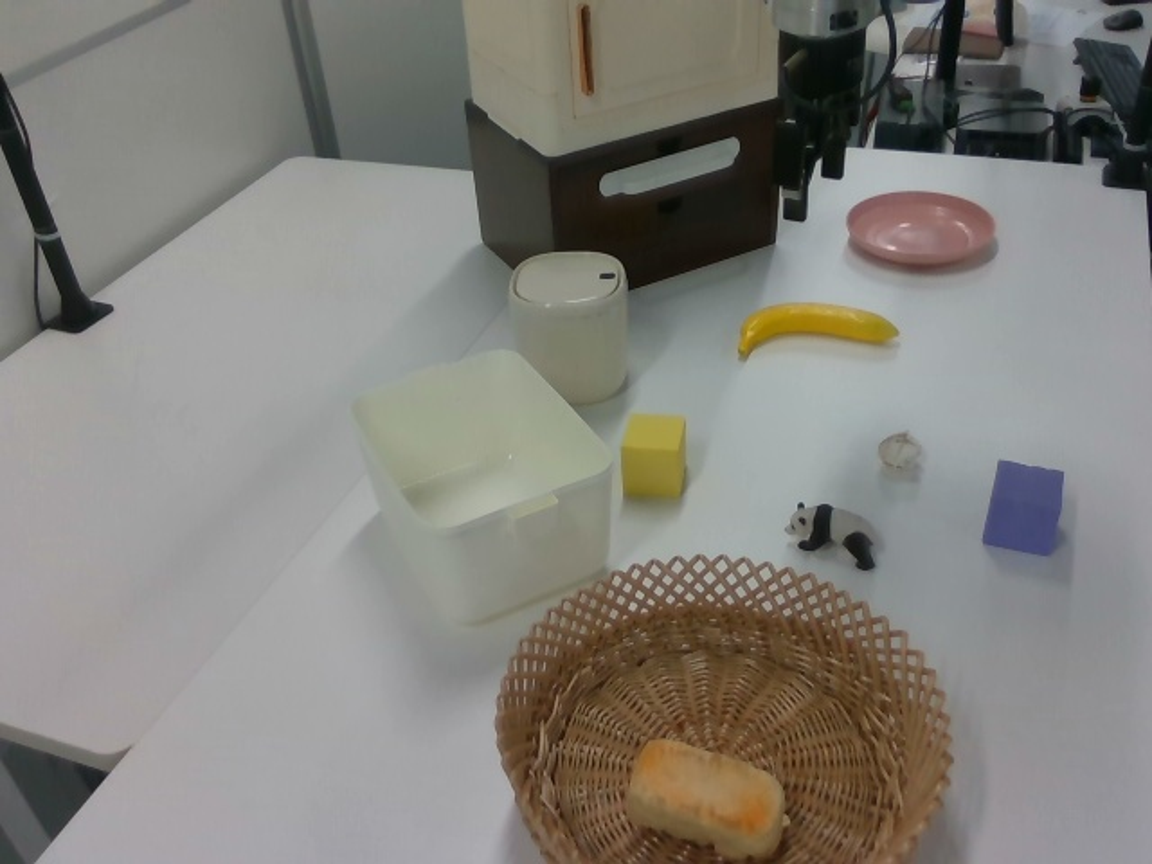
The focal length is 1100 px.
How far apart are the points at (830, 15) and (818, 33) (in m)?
0.017
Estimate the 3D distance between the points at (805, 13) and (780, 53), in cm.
5.7
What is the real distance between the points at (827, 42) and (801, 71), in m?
0.031
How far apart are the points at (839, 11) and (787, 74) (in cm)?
7.4
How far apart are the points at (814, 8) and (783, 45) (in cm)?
5.3
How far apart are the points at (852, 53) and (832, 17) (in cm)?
4.4
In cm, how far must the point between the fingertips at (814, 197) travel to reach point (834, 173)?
4.5
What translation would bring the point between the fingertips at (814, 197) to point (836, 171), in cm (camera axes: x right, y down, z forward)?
2.6, -2.9, 2.2
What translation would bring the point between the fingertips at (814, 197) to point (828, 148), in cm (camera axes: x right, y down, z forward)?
1.6, -5.0, 1.1
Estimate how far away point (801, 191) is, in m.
1.005
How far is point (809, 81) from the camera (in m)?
0.953
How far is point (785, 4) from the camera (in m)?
0.920
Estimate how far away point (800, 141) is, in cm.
95.5
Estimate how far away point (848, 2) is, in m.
0.903
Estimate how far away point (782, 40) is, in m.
0.955
